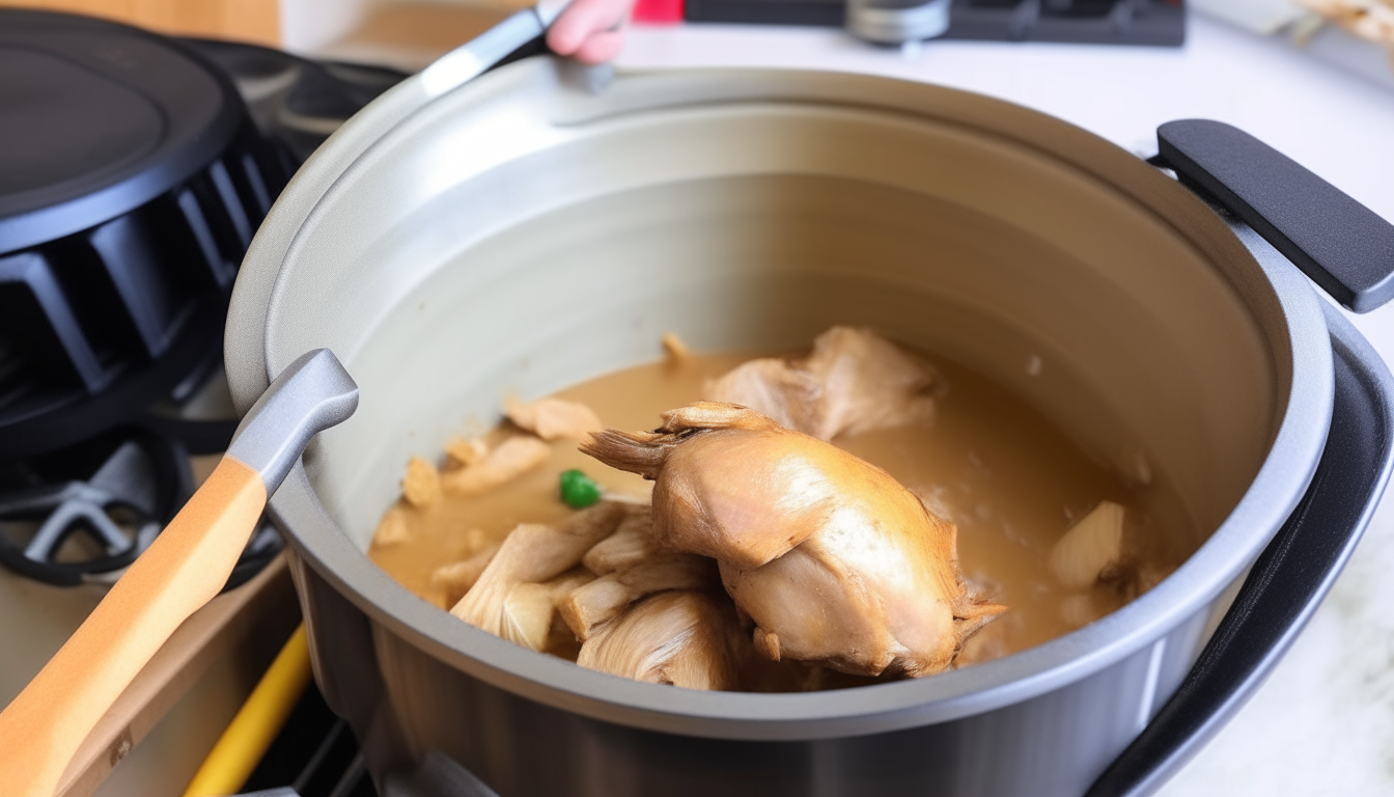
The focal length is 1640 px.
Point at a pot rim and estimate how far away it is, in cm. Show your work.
Position in the image: (827, 704)
Opposite edges: (242, 411), (1312, 469)
Apparent span = sqrt((1312 - 242)**2 + (469 - 411)**2) = 1072 px
Physical span ~ 24.7 cm
Distance from the camera = focal length * physical span / apparent span = 1640 * 24.7 / 1072 = 37.8 cm
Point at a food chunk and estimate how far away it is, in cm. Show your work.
Position in the image: (807, 541)
Opposite edges: (603, 432), (963, 641)
Apparent span = sqrt((963 - 603)**2 + (641 - 432)**2) = 416 px
Physical span ~ 10.6 cm
Distance from the camera = focal length * physical span / apparent span = 1640 * 10.6 / 416 = 41.8 cm
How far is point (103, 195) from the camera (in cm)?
51.6
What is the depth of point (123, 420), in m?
0.55
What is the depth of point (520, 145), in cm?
54.2
